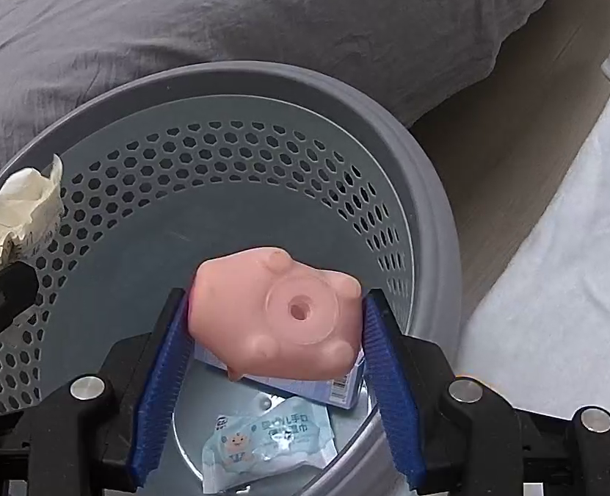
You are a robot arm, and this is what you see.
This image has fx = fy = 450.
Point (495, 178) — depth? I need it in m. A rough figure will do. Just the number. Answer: 0.76
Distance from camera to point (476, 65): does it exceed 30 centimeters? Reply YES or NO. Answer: YES
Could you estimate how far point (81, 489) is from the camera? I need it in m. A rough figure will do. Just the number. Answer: 0.05
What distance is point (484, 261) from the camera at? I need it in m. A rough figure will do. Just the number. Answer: 0.68
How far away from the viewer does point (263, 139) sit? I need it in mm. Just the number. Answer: 269
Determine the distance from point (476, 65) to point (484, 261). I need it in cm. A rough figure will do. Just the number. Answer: 30
